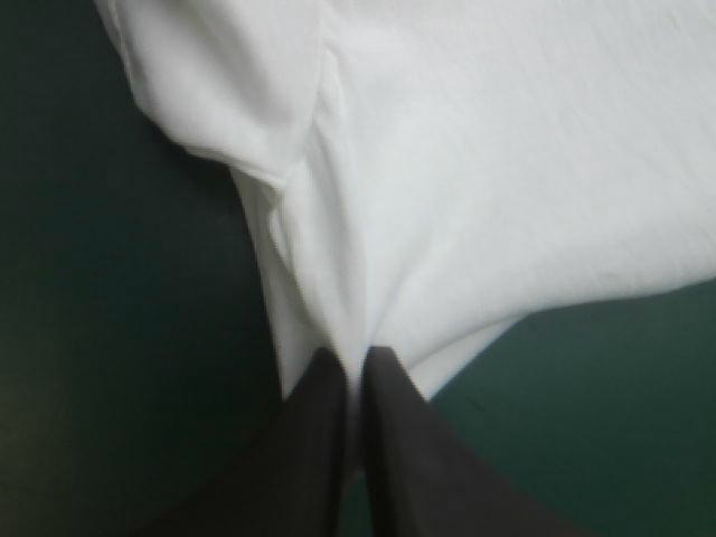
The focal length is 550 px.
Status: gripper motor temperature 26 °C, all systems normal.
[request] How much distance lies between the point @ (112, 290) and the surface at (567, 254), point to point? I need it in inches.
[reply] 4.8in
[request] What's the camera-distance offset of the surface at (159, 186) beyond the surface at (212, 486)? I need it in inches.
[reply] 3.2in
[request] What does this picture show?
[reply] A robot's dark gripper fingers are at a bunched white cloth over a dark green surface.
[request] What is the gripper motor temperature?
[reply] The gripper motor temperature is 26 °C.
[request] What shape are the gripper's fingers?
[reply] They are long and narrow, tapering toward the tips.
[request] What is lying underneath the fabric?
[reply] A dark green surface.
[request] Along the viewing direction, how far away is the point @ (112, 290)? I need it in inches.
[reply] 5.7in
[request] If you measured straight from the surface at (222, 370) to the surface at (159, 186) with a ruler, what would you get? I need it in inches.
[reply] 2.1in
